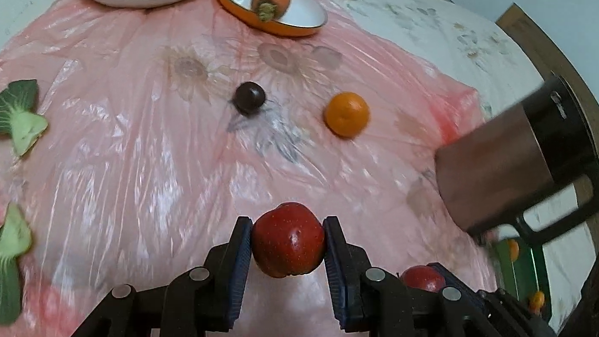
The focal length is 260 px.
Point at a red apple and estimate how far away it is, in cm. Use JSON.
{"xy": [287, 239], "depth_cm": 9.9}
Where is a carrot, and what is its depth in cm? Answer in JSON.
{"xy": [270, 1], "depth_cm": 27.2}
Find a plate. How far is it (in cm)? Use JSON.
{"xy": [303, 19], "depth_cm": 33.9}
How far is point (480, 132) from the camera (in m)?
0.283
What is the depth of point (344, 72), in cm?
31.9
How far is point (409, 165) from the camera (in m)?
0.282
